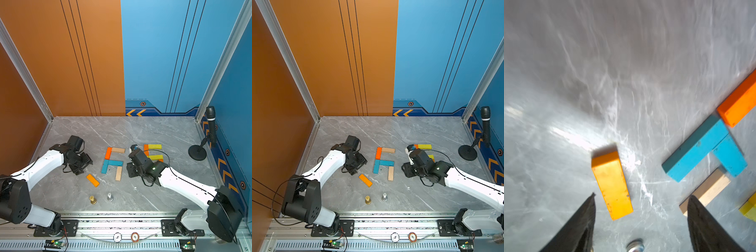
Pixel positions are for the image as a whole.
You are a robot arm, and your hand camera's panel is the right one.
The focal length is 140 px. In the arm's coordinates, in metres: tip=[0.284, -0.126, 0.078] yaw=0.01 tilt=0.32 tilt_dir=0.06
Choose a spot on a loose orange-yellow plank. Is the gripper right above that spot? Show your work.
Loose orange-yellow plank: at (612, 185)
Where the gripper would land: (622, 144)
Offset right in the picture ≈ -0.016 m
Offset up in the picture ≈ -0.038 m
Picture right, in the arm's axes = (cos(yaw), sin(yaw)) = (cos(0.01), sin(0.01)) = (1.000, 0.010)
Picture up, in the arm's axes = (-sin(yaw), cos(yaw)) = (-0.010, 1.000)
Move = offset right * picture right + offset up * picture up = -0.016 * (1.000, 0.010) + (-0.038) * (-0.010, 1.000) = (-0.016, -0.038) m
Target = tip + move = (0.284, -0.126) + (-0.016, -0.038) = (0.268, -0.164) m
Distance to move = sqrt((-0.016)^2 + (-0.038)^2) = 0.041 m
Lined up (within 0.02 m)? 0.041 >= 0.02, so no
